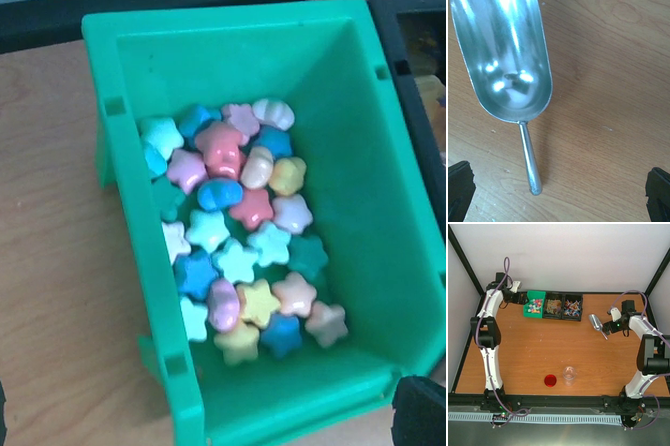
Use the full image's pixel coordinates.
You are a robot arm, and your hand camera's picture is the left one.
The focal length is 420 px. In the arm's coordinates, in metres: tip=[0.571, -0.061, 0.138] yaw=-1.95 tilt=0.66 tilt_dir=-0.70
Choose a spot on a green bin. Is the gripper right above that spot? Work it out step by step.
Green bin: pixel (391, 207)
Where the gripper would land: (167, 382)
Offset right in the picture ≈ 0.096 m
Offset up in the picture ≈ 0.068 m
Picture right, in the arm's axes = (cos(yaw), sin(yaw)) = (cos(-1.95), sin(-1.95)) = (-0.370, -0.929)
Picture up, in the arm's axes = (-sin(yaw), cos(yaw)) = (0.929, -0.370)
Move = offset right · picture right + offset up · picture up = 0.096 · (-0.370, -0.929) + 0.068 · (0.929, -0.370) = (0.028, -0.114) m
Goal = tip + move = (0.571, -0.061) + (0.028, -0.114) = (0.599, -0.175) m
Distance to move = √(0.028² + (-0.114)²) = 0.117 m
Lined up (within 0.02 m)? 0.117 ≥ 0.02, so no
